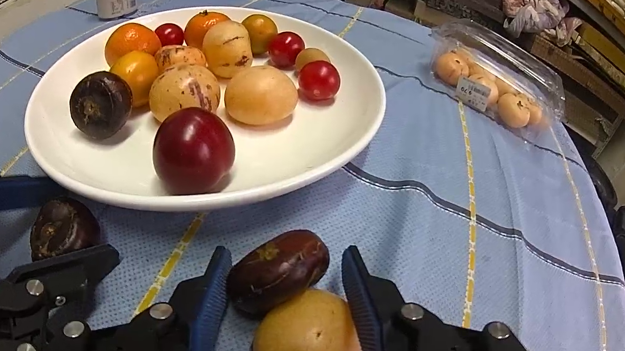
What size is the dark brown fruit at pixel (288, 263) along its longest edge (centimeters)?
4.1
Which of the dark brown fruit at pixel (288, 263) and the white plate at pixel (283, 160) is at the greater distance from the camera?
white plate
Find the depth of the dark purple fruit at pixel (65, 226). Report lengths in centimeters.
11.0
